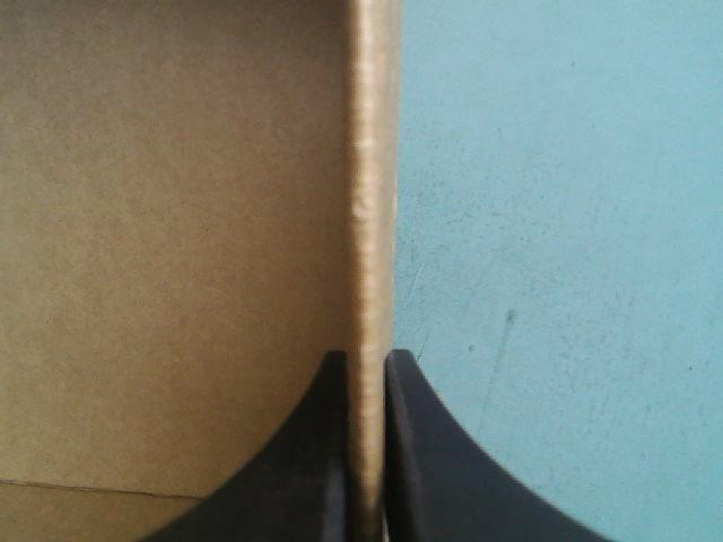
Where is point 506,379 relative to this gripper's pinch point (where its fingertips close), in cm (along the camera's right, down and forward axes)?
(10.0, 6.2, 26.6)

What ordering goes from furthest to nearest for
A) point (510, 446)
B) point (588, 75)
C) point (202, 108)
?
point (588, 75)
point (510, 446)
point (202, 108)

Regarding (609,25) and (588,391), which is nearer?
(588,391)

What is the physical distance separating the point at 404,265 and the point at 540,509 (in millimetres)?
337

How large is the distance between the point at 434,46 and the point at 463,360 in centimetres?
24.7

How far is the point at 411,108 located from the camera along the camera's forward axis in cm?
43.4

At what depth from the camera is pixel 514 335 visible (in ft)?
1.302

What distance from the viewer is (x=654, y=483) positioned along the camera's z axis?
1.246ft

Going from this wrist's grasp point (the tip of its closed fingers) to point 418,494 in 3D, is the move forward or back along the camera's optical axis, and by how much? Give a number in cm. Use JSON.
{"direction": "back", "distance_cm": 5.3}

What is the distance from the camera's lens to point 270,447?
0.268 ft

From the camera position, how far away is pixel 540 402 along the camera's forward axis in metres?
0.386

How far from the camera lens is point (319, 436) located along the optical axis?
8.4 centimetres

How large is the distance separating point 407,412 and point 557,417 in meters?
0.333

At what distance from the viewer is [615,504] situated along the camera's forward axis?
37.4 cm

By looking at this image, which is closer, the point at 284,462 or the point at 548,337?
the point at 284,462

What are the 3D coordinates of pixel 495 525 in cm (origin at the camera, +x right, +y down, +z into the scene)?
(1.5, 3.1, 6.1)

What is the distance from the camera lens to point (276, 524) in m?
0.062

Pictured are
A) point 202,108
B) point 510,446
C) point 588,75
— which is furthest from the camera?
point 588,75

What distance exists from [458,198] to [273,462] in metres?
0.359

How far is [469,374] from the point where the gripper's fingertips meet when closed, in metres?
0.281

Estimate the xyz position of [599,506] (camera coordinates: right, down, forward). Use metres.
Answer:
(0.158, 0.173, 0.373)

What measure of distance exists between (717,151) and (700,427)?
0.214m

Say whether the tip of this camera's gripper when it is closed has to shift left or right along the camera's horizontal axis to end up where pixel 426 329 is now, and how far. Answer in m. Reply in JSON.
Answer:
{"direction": "right", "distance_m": 0.045}

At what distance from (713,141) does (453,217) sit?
0.735ft

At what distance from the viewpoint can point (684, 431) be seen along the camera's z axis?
1.281ft

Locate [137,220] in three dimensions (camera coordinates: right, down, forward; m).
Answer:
(-0.063, -0.007, 0.159)

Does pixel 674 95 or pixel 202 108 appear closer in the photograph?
pixel 202 108
